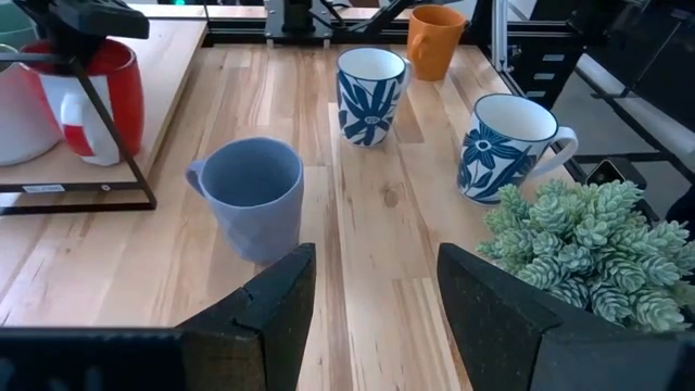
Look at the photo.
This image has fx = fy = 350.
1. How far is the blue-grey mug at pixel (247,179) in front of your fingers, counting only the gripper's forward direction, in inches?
9.6
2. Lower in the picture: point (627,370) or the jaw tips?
point (627,370)
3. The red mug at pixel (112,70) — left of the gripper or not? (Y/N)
Y
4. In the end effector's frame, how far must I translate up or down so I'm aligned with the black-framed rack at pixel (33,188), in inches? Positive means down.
2.2
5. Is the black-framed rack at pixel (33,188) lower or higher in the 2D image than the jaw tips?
higher
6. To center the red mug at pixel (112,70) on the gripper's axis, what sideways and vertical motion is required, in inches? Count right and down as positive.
(-8.9, -2.2)
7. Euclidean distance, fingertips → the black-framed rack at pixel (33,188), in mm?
413
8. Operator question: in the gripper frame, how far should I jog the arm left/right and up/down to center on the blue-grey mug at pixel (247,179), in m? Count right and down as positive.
(-0.115, 0.048)
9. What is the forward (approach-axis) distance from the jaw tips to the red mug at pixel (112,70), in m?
0.239
